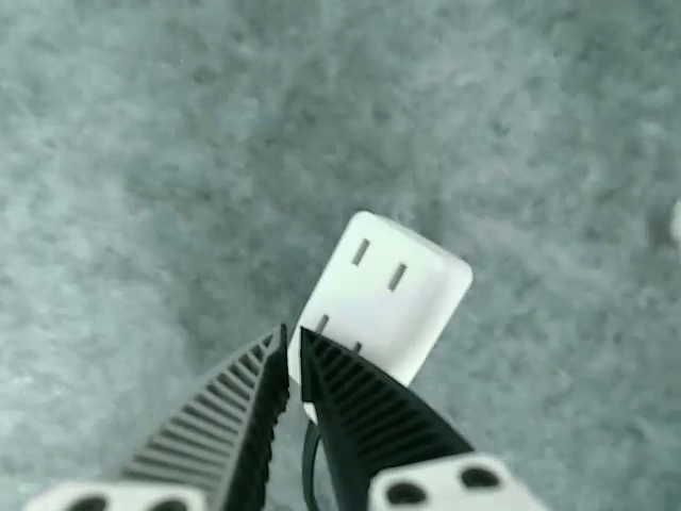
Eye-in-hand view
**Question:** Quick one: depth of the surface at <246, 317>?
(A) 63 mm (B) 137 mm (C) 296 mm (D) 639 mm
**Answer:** B

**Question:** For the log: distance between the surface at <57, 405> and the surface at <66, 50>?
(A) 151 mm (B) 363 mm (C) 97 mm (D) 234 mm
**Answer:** C

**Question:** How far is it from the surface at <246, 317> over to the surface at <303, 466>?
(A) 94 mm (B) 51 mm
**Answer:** B

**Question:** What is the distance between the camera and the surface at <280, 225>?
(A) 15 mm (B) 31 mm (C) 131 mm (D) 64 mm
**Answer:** C

